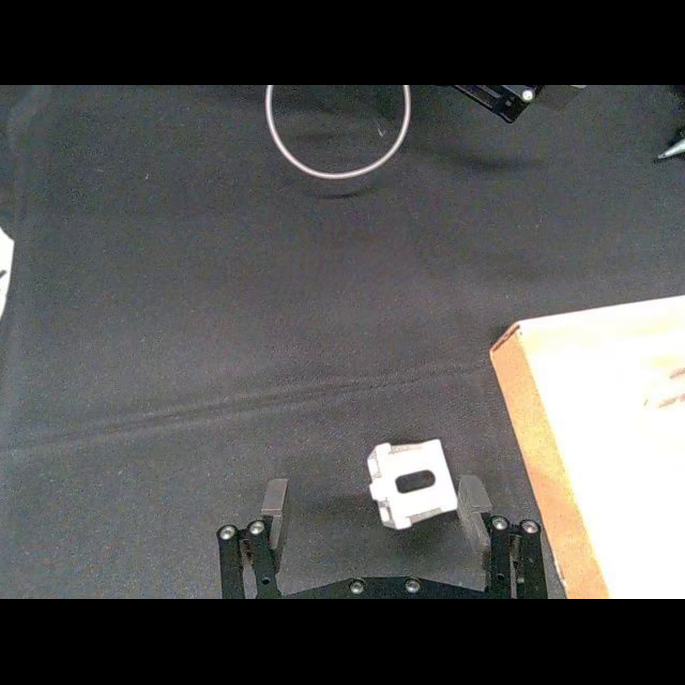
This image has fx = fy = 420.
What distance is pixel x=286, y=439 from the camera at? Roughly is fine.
9 inches.
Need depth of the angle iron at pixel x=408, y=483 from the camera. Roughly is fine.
8 inches from the camera.
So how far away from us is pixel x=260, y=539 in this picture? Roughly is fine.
Roughly 5 inches from the viewpoint.
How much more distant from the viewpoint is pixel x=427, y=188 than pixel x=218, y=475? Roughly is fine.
3 inches more distance.
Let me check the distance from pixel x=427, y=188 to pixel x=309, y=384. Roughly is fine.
Around 6 inches.
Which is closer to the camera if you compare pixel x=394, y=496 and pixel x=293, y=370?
Looks like pixel x=394, y=496.
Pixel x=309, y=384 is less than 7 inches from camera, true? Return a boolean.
False
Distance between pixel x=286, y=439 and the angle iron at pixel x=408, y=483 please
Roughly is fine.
Roughly 3 inches.
